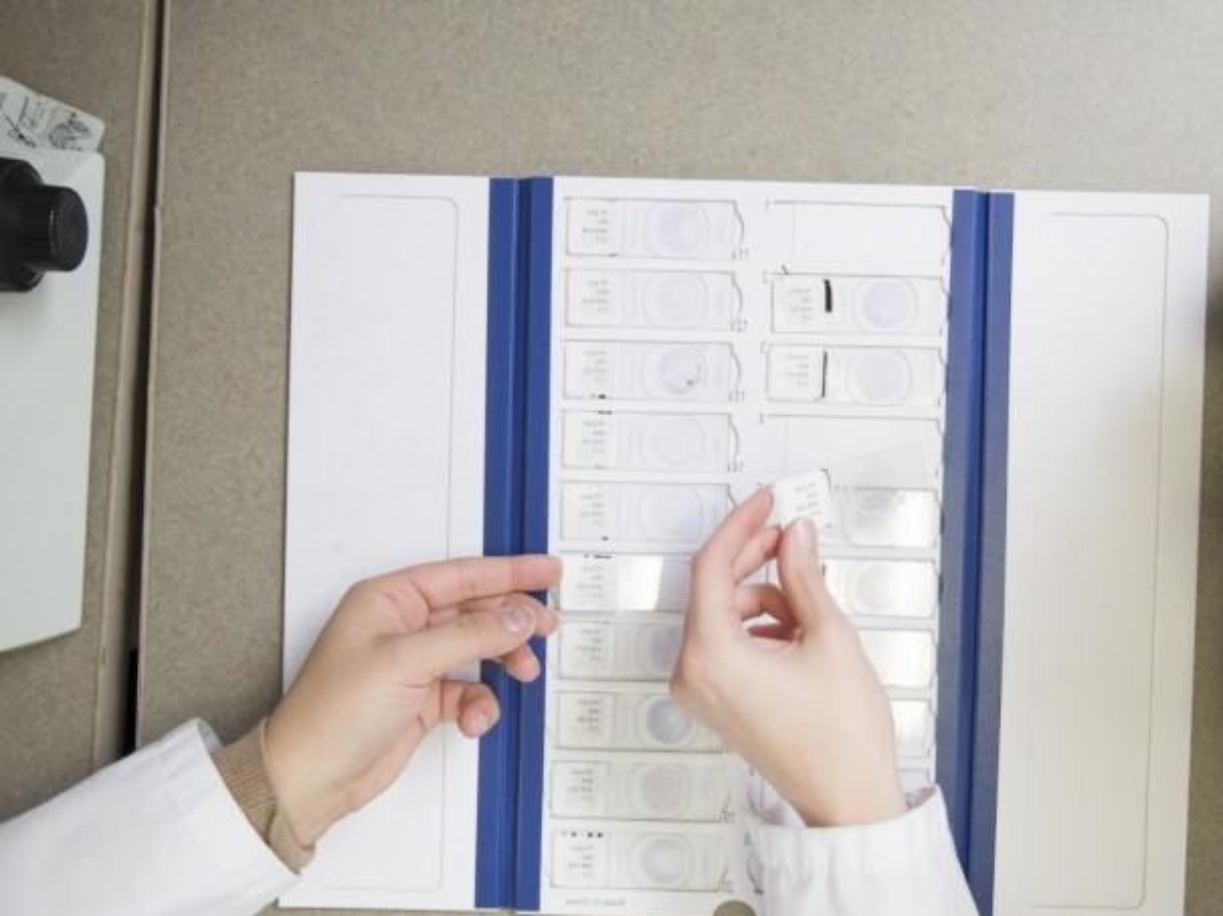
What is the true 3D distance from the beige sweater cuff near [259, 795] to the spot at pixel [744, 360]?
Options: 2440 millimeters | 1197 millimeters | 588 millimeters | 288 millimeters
288 millimeters

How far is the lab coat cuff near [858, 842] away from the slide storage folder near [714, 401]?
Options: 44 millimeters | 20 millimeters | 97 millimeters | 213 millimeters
213 millimeters

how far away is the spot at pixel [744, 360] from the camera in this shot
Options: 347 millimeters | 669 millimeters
669 millimeters

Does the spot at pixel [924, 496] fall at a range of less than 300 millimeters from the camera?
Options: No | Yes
No

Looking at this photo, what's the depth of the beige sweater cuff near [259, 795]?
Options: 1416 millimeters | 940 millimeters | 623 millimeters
623 millimeters

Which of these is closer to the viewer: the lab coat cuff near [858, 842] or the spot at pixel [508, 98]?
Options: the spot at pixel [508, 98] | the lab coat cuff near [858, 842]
the lab coat cuff near [858, 842]

